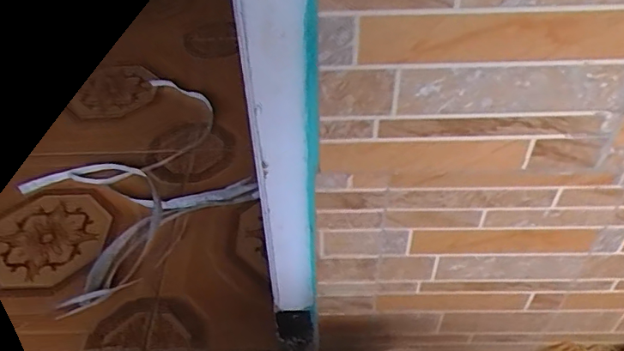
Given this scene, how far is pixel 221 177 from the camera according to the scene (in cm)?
89.5

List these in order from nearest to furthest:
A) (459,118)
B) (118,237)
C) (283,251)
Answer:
(459,118), (283,251), (118,237)

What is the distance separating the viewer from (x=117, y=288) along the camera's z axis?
735 mm

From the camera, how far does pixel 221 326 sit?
706 millimetres

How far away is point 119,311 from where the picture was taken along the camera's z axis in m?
0.73

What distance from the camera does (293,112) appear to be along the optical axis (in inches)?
16.33

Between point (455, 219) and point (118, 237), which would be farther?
point (118, 237)

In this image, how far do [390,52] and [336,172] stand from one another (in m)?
0.12

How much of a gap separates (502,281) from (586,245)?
0.292 feet

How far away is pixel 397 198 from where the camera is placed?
453 mm

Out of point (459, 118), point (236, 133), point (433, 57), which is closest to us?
point (433, 57)

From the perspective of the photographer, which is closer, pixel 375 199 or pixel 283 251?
pixel 375 199

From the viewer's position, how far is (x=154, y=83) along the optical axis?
1.06 metres

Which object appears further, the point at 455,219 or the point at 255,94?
the point at 455,219

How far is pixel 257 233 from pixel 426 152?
0.45 meters

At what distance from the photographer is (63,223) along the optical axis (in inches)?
32.62

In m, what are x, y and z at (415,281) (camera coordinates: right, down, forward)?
(0.107, 0.109, 0.542)

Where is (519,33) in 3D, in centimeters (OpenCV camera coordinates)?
(13.5, -9.2, 34.1)

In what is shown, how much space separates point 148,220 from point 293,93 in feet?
1.66

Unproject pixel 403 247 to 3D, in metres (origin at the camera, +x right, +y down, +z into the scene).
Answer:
(0.087, 0.069, 0.500)

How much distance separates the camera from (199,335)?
2.336 ft

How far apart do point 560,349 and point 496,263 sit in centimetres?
21.1

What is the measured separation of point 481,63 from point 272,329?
1.542 ft
